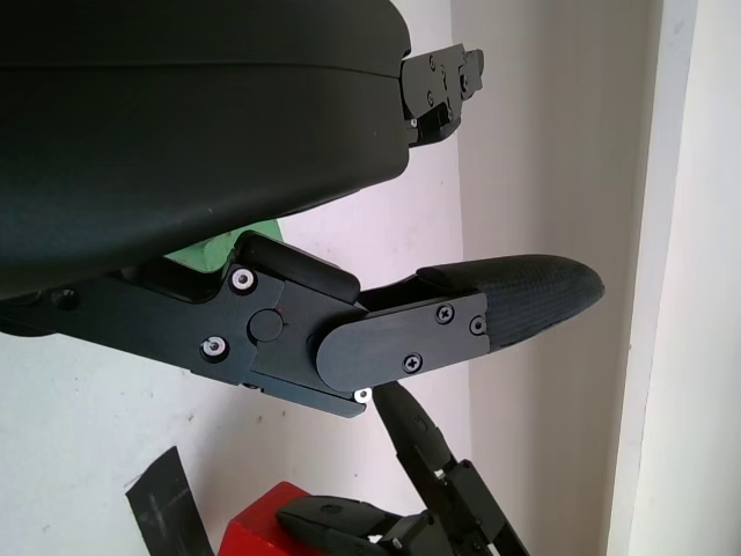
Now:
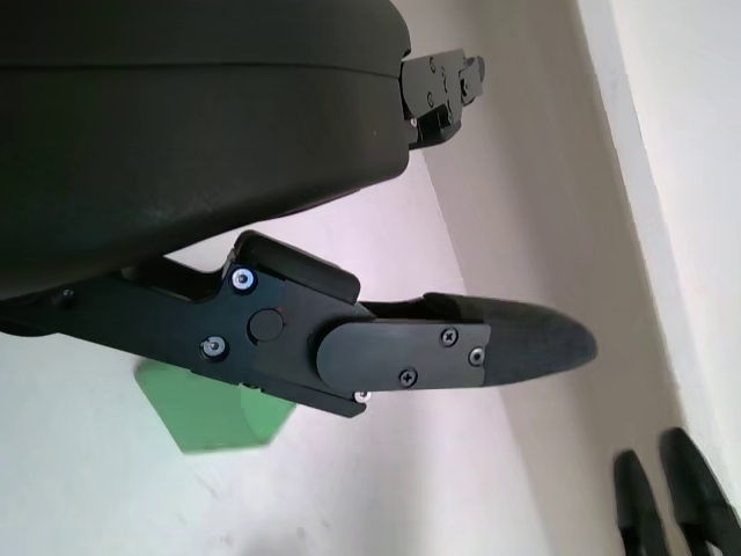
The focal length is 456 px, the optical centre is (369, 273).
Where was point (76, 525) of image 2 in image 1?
[54, 389]
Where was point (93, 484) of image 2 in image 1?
[73, 354]
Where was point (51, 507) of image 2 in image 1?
[30, 370]
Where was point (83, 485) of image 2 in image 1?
[64, 354]
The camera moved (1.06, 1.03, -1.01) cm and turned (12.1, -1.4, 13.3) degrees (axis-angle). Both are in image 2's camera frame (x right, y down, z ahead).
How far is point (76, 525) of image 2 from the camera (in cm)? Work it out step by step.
In image 1: (54, 389)
Lens distortion: small
With the camera's turn undone = (54, 389) rotated by (-12.1, 1.4, -13.3) degrees = (89, 572)
Disparity in y = 572 - 525 = 47 px
Pixels from centre = 572 - 273 = 299 px
Depth = (focal length * move down - pixels from centre * move ahead) / disparity = (456 * 1.03 - 299 * (-1.01)) / 47 = (469.68 - (-301.99)) / 47 = 771.67 / 47 = 16.4 cm
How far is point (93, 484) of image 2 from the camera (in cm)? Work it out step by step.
In image 1: (73, 354)
Lens distortion: small
With the camera's turn undone = (73, 354) rotated by (-12.1, 1.4, -13.3) degrees = (106, 527)
Disparity in y = 527 - 484 = 43 px
Pixels from centre = 527 - 273 = 254 px
Depth = (focal length * move down - pixels from centre * move ahead) / disparity = (456 * 1.03 - 254 * (-1.01)) / 43 = (469.68 - (-256.54)) / 43 = 726.22 / 43 = 16.9 cm
